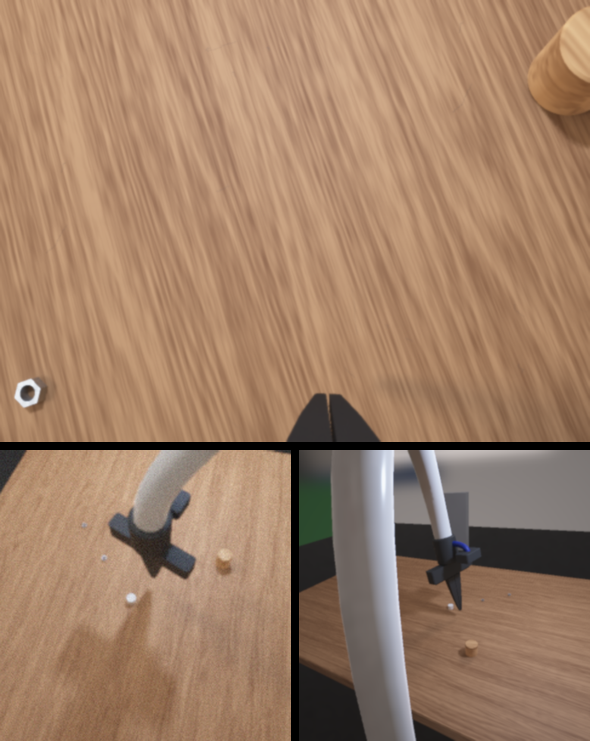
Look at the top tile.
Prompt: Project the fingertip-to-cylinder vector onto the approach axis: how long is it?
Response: 0.5 inches.

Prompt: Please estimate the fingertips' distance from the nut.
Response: 4.9 inches.

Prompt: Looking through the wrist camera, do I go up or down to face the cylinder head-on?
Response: Up.

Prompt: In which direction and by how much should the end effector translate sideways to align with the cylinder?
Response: 3.3 inches right.

